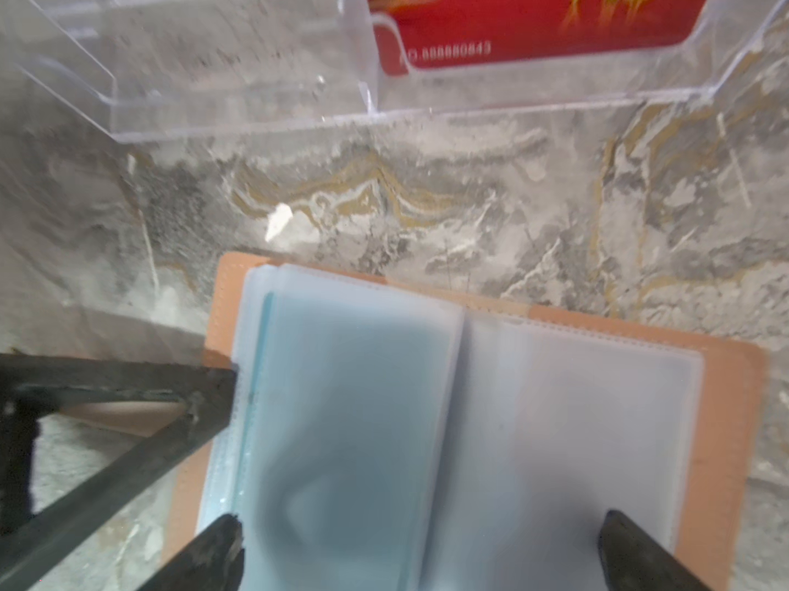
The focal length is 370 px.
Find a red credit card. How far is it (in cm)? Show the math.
Position in the image: (428, 33)
Edge pixels: (376, 37), (687, 37)
Size in pixels = 687 − 376 = 311 px
Real size ≈ 8.6 cm
Depth = focal length × real size / size in pixels = 370 × 8.6 / 311 = 10.2 cm
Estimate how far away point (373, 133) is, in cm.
11.9
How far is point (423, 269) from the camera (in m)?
0.115
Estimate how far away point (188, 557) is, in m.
0.074
